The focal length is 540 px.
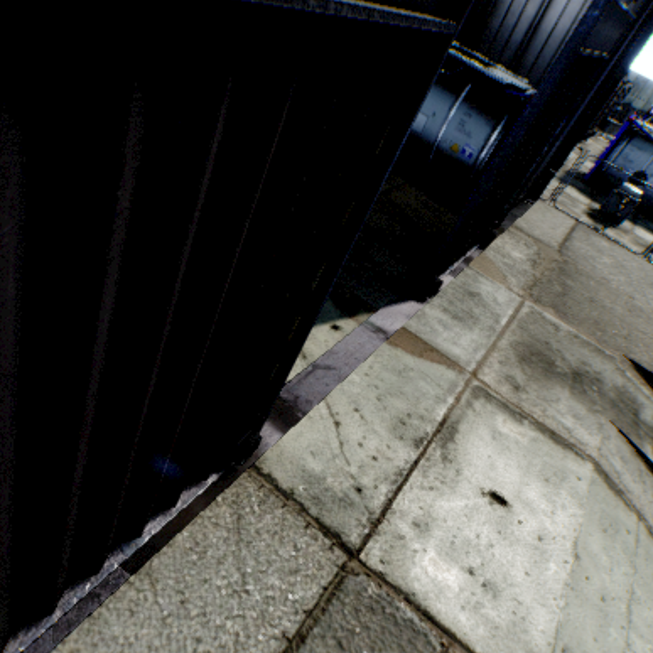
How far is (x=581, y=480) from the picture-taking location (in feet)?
26.9

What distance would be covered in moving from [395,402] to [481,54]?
1460cm

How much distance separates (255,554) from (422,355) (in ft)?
16.3

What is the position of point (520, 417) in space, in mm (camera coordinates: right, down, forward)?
(3074, 1526, 8856)

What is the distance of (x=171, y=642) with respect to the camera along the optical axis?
413 centimetres

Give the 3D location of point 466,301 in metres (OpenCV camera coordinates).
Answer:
(2.79, -0.43, 11.40)

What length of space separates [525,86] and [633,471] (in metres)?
11.1

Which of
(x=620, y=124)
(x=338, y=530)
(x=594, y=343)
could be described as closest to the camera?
(x=338, y=530)

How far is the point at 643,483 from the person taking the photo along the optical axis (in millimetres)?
9441

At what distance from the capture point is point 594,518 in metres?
7.72

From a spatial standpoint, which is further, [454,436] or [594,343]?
[594,343]

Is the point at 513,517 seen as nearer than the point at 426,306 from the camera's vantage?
Yes

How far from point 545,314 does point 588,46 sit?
5276 mm

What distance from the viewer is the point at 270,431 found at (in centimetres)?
636

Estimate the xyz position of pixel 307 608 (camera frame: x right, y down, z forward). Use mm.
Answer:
(-185, 2687, 4853)

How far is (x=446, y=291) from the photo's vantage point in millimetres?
11396

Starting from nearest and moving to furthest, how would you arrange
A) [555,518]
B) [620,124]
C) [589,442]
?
1. [555,518]
2. [589,442]
3. [620,124]

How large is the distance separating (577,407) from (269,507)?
21.7 ft

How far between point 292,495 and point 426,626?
6.16ft

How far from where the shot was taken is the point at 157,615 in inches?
167

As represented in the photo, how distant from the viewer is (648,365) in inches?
493

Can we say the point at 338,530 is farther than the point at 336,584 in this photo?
Yes

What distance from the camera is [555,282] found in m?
14.3
